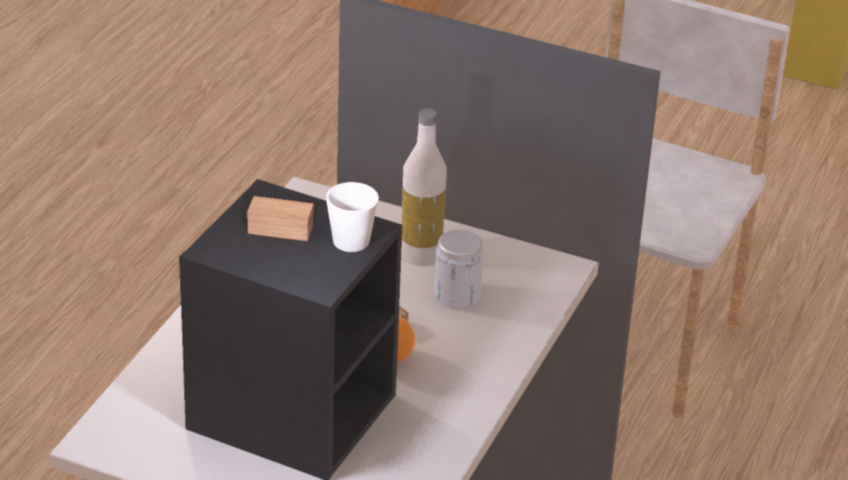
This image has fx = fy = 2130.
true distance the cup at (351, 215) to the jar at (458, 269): 0.50 metres
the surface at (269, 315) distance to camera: 3.21 metres
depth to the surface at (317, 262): 3.23 metres
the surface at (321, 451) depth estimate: 3.32 metres
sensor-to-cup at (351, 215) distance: 3.21 metres
